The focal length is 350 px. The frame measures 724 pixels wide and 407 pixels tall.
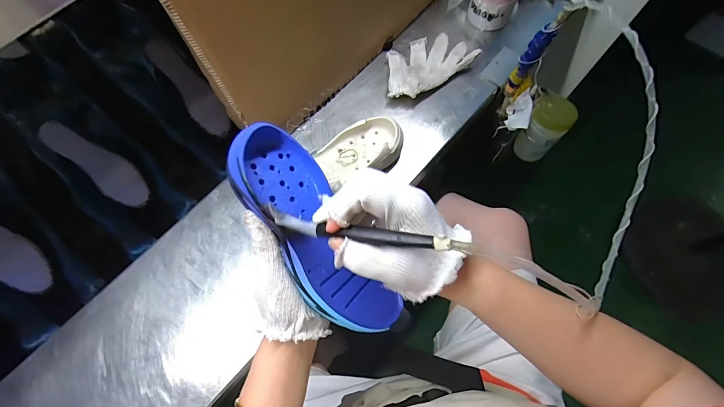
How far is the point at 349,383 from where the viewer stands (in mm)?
598

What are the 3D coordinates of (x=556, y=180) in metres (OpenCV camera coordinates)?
(0.655, -0.077, 1.166)

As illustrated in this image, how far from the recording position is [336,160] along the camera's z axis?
0.564 meters

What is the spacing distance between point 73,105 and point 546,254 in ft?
4.823

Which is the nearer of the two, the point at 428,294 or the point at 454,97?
the point at 428,294

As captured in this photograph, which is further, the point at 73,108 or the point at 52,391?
the point at 73,108

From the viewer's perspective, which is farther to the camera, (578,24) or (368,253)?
(578,24)

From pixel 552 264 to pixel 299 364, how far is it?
4.162ft

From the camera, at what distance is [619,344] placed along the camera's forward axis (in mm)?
282

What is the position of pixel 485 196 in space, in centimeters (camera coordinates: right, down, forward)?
(50.0, -2.7, 139.9)

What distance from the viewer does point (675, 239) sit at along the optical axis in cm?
125.0

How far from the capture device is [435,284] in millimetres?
265

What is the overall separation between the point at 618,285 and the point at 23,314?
5.579 feet

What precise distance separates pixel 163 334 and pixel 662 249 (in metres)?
1.645

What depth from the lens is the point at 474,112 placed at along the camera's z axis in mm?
614

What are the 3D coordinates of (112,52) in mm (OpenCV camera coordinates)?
(-522, -317, 725)

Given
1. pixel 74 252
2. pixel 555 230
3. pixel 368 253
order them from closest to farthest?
pixel 368 253 < pixel 74 252 < pixel 555 230

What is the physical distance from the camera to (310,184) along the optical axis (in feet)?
1.135

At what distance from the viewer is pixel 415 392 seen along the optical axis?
1.301 ft

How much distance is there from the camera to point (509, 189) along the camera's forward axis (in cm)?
132.3

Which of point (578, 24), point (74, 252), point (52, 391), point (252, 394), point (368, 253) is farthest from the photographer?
point (578, 24)

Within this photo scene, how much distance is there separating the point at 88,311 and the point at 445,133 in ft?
2.033

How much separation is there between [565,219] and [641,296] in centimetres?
42.1
